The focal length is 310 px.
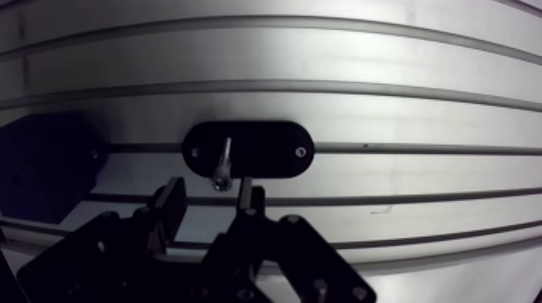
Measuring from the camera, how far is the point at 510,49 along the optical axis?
0.710 ft

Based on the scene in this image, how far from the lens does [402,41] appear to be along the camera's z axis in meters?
0.22

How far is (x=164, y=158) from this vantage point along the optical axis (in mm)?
253

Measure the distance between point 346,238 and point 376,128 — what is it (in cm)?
10.8

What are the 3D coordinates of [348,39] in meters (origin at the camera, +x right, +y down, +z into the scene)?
(0.062, -0.092, 0.218)

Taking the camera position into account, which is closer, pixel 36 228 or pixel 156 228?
pixel 156 228

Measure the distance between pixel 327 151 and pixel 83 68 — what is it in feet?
0.73

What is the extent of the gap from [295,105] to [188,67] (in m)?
0.09

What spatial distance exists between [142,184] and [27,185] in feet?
0.35

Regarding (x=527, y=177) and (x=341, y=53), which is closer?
(x=341, y=53)

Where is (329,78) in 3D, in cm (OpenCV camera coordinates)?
(4.7, -6.2, 22.8)

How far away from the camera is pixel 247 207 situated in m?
0.14

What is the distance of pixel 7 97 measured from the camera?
8.96 inches

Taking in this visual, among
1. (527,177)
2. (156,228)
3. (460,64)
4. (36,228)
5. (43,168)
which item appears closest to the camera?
(156,228)

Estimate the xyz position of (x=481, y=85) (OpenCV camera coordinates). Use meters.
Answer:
(0.195, -0.068, 0.227)

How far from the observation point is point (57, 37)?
211 mm

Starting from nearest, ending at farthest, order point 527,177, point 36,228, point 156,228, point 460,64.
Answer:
point 156,228, point 460,64, point 527,177, point 36,228

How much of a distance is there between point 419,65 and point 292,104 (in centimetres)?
11.1

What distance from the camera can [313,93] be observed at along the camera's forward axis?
0.766ft

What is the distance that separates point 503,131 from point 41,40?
1.481 feet

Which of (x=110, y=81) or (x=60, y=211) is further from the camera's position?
(x=110, y=81)

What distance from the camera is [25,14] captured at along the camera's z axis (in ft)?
0.65

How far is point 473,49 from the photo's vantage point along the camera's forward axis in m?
0.22
